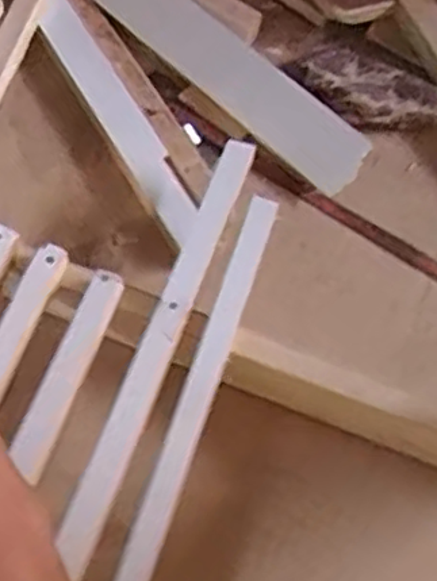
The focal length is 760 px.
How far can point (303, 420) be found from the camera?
47.6 centimetres

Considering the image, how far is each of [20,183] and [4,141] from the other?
3.8cm

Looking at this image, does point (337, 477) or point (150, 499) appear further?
point (337, 477)

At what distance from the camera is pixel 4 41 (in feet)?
1.78

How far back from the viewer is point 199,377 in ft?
1.35

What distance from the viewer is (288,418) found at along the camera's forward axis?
0.48 m

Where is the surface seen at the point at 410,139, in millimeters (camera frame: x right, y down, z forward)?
(138, -110, 565)

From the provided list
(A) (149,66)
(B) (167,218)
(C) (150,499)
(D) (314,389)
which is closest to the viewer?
(C) (150,499)

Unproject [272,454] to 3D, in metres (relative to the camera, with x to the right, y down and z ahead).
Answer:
(0.031, 0.097, 0.463)

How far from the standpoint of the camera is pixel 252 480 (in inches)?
17.98

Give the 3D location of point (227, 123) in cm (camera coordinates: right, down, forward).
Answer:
(0.7, -12.2, 55.4)

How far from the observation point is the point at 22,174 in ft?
1.76

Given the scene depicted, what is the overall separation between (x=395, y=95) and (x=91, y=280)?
0.27m

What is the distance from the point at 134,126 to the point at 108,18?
0.357ft

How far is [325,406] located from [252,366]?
0.157ft

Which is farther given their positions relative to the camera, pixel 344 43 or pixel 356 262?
pixel 344 43

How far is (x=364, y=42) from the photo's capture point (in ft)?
1.93

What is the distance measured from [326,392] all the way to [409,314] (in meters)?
0.11

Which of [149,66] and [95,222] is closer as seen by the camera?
[95,222]

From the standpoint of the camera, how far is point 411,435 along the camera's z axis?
44.0 centimetres

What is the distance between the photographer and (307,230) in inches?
21.14

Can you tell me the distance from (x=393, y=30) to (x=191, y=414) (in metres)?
0.36

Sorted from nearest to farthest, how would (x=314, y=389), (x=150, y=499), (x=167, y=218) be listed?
(x=150, y=499)
(x=314, y=389)
(x=167, y=218)
